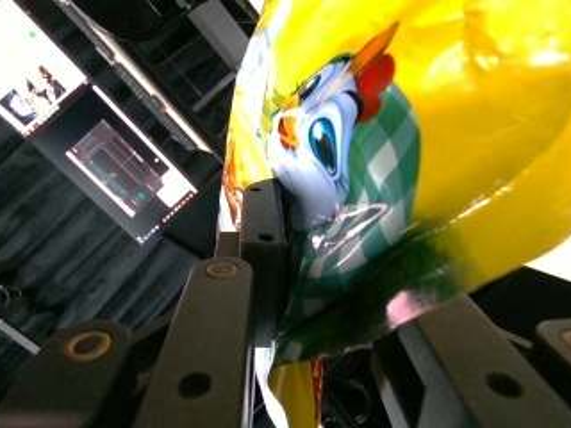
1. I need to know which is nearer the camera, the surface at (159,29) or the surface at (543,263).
surface at (543,263)
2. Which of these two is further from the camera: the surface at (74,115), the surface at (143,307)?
surface at (143,307)
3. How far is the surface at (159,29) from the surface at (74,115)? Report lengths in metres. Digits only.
0.7
